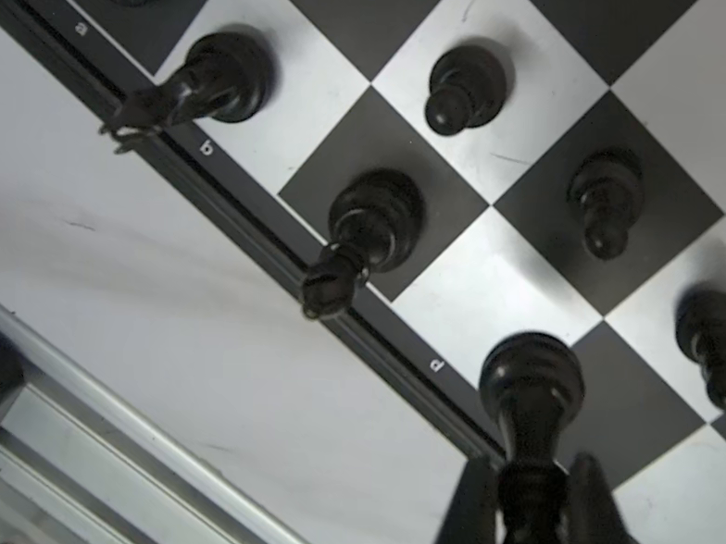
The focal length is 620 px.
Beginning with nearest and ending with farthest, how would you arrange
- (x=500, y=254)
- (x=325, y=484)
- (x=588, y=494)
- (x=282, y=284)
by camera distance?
1. (x=588, y=494)
2. (x=500, y=254)
3. (x=282, y=284)
4. (x=325, y=484)

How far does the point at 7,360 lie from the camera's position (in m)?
0.234

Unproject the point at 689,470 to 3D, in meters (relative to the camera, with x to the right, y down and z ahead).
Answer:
(0.079, 0.046, 0.148)

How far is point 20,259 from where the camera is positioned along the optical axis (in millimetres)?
216

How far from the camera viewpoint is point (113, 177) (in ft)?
0.628

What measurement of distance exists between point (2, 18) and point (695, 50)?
15.0cm

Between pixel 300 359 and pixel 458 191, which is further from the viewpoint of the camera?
pixel 300 359

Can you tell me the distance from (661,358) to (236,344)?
122 mm

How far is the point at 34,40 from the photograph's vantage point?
0.154m

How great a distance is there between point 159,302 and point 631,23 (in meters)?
0.154

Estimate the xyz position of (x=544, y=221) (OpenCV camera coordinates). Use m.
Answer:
(0.039, -0.010, 0.132)

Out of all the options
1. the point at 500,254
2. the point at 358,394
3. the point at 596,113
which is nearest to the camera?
the point at 596,113

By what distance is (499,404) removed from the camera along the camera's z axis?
0.117 meters

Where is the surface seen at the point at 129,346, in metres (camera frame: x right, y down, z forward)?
(-0.065, 0.018, 0.218)

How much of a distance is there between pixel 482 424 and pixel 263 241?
0.221 ft

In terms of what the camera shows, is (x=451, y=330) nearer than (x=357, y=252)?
No

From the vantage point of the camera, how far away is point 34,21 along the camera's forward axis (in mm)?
151

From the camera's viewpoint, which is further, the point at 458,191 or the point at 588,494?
the point at 458,191

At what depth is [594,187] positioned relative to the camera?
116mm

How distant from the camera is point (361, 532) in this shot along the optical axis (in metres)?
0.223

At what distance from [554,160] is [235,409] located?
5.16 inches

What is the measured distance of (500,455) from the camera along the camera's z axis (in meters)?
0.163

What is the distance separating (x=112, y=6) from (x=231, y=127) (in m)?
0.034
